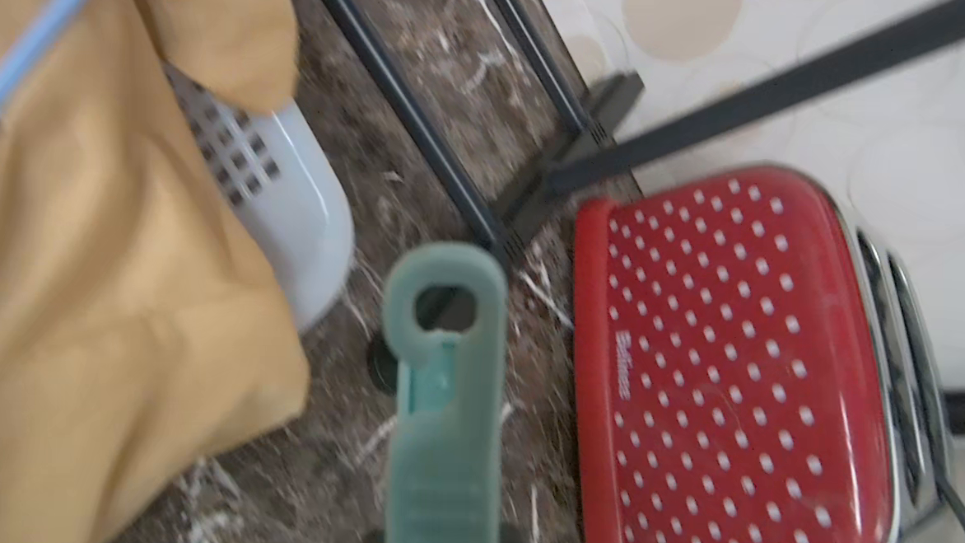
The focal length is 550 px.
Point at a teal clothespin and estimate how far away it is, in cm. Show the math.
Pixel: (456, 535)
Edge pixels: (388, 491), (499, 491)
Apparent span = 499 - 388 = 111 px
Actual span ≈ 1.4 cm
Distance = focal length * actual span / apparent span = 550 * 1.4 / 111 = 6.9 cm
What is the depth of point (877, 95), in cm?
45.5
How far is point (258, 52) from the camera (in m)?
0.20
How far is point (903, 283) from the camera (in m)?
0.39
